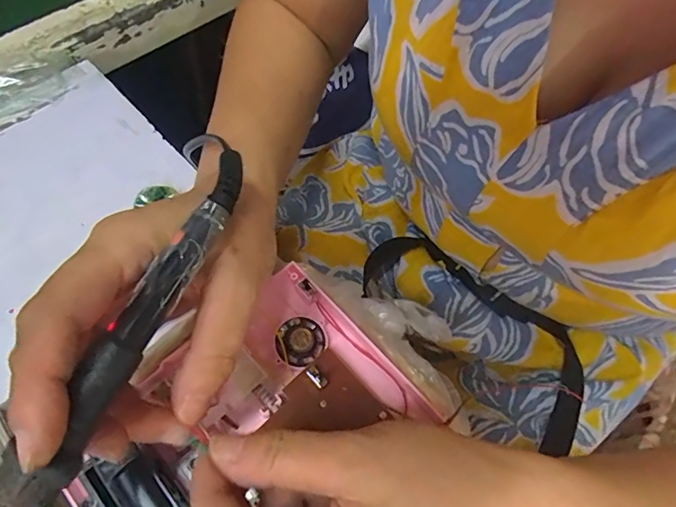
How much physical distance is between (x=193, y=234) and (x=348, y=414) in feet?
0.446

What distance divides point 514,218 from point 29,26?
0.428 metres

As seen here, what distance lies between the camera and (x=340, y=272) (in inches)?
15.57

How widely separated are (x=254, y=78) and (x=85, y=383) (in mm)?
210

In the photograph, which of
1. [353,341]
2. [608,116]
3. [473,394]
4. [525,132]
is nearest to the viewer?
[608,116]

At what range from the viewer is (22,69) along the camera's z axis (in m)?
0.372

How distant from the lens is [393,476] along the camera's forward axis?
0.165 m

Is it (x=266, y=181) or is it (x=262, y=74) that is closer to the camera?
(x=266, y=181)

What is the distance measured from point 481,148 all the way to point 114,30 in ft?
1.203

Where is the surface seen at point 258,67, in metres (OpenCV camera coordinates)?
(-0.052, -0.121, 0.299)

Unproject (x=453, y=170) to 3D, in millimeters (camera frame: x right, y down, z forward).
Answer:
(60, -44, 250)

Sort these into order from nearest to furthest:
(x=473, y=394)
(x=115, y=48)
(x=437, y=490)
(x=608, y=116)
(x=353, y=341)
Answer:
(x=437, y=490), (x=608, y=116), (x=353, y=341), (x=473, y=394), (x=115, y=48)

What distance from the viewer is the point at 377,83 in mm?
266

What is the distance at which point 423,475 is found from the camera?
0.166 metres

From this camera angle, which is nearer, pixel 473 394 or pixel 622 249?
pixel 622 249

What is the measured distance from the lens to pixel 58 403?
133 mm

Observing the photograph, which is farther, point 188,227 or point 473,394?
point 473,394

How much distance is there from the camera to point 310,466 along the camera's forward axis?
17.1 centimetres

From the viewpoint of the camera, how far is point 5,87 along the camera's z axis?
362 millimetres

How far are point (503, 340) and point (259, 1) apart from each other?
1.022 feet

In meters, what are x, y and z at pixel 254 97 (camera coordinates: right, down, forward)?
(-0.050, -0.093, 0.275)

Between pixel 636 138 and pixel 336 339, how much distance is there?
0.175 metres

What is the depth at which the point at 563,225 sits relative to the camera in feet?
0.750
